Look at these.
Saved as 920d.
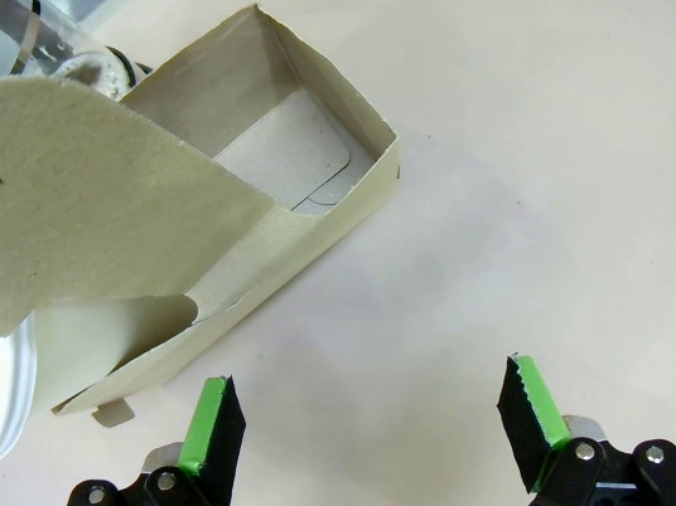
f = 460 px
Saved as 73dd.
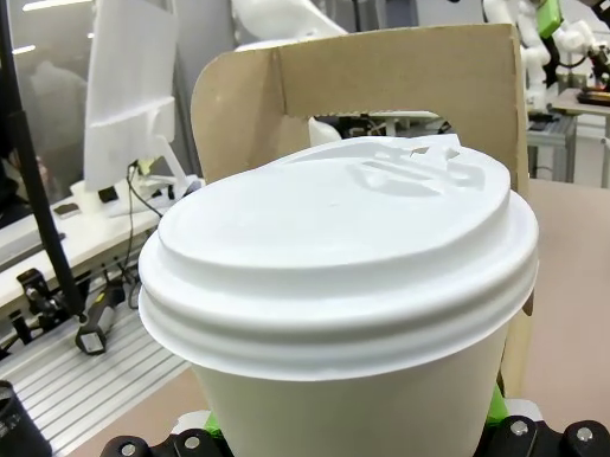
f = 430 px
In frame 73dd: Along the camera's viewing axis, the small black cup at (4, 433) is 36 centimetres out.
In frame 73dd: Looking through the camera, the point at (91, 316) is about 64 centimetres away.
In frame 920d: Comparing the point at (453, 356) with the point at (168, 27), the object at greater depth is the point at (168, 27).
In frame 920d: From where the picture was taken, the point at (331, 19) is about 26 centimetres away.
